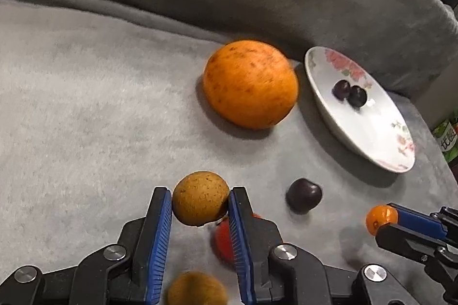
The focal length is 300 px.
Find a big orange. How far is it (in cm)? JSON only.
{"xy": [250, 81], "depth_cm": 19.5}
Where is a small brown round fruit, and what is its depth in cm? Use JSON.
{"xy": [196, 297], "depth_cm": 11.6}
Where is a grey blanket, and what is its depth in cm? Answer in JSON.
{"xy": [11, 122], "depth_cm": 15.0}
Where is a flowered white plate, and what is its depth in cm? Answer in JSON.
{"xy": [373, 131], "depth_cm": 32.2}
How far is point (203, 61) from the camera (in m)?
0.27
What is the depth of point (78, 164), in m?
0.16
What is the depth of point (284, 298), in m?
0.07
